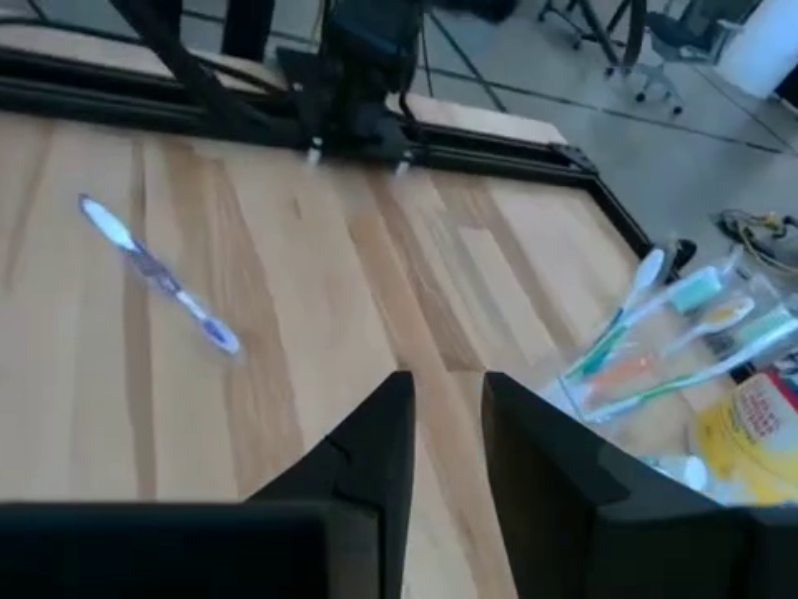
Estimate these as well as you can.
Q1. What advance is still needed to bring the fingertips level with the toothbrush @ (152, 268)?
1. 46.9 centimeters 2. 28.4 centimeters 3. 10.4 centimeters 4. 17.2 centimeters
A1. 2

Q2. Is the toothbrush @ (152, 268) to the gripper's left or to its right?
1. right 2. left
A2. 2

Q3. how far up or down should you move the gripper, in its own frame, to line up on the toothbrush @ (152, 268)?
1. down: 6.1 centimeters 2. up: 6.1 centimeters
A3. 1

